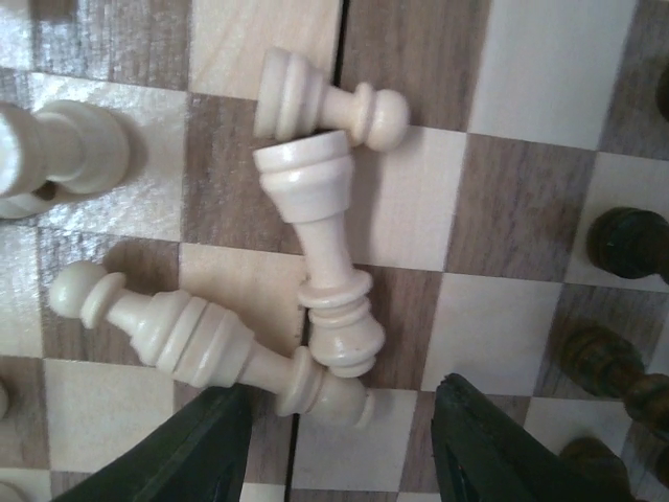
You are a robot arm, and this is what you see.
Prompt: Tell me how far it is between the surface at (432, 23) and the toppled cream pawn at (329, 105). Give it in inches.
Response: 1.1

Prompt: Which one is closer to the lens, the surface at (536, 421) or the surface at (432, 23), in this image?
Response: surface at (432, 23)

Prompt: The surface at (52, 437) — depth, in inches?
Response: 3.8

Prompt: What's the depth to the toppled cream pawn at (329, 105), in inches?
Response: 2.9

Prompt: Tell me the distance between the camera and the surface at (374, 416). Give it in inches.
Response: 4.0

